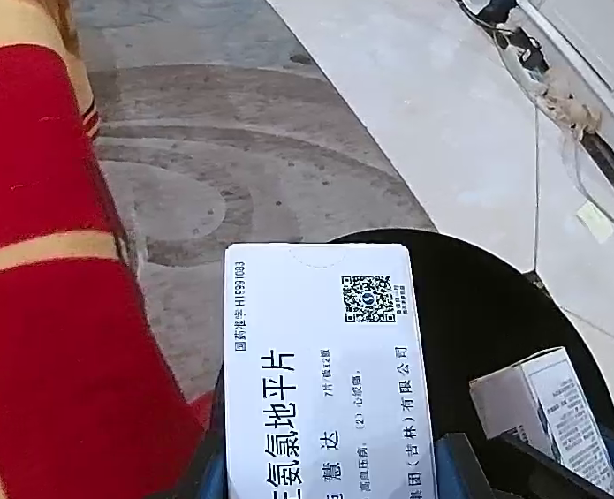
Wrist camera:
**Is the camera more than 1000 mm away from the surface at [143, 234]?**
No

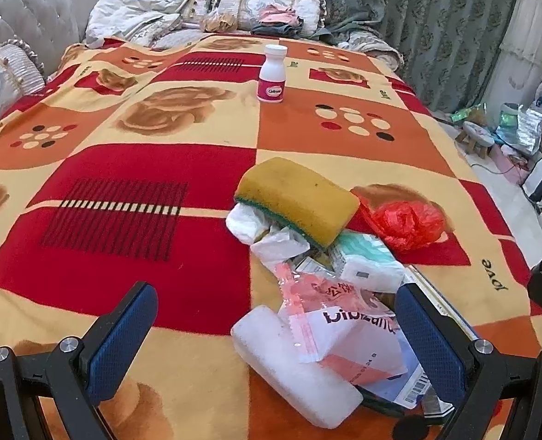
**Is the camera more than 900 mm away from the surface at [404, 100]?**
No

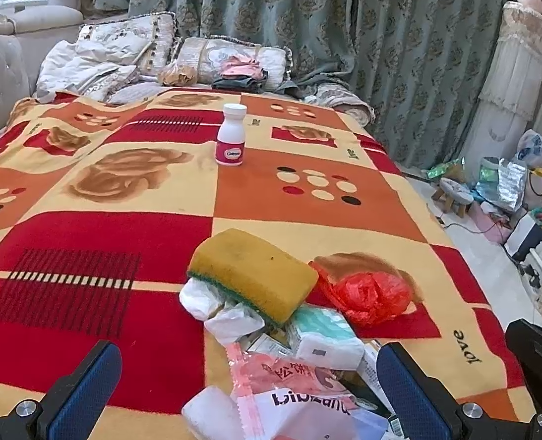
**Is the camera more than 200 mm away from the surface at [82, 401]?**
No

